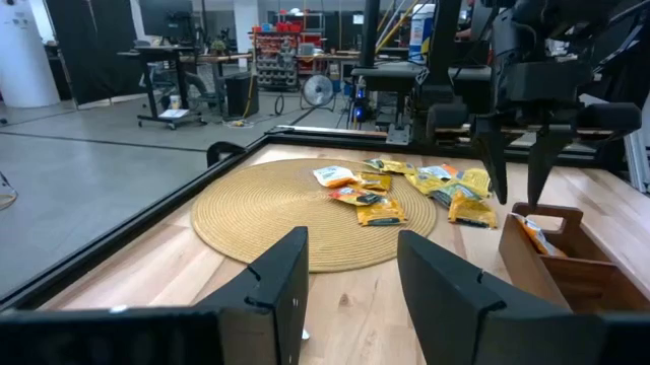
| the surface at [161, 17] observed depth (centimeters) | 354 |
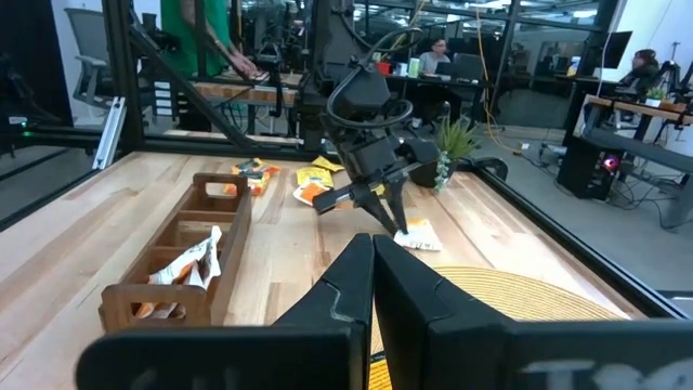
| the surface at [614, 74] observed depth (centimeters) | 350 |
